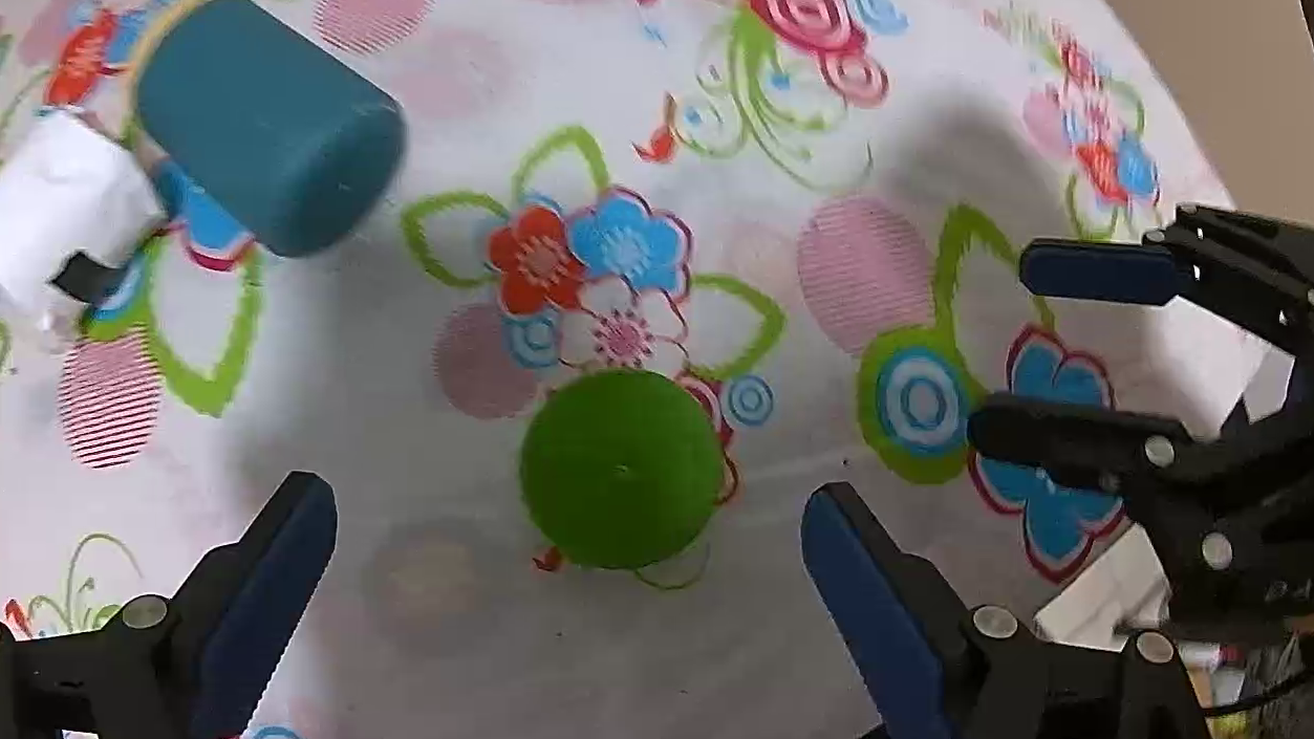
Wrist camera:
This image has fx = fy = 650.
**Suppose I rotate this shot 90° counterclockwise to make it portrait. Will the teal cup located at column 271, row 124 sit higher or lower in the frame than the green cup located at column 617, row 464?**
lower

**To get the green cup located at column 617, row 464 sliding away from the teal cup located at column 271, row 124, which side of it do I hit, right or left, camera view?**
left

